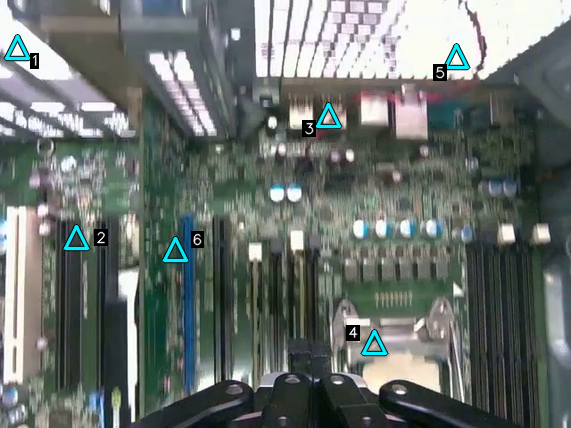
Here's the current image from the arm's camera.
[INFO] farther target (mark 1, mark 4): mark 4
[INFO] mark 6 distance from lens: 167 mm
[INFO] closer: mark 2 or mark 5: mark 5
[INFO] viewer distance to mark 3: 188 mm
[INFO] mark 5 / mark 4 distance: 146 mm
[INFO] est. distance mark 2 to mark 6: 64 mm
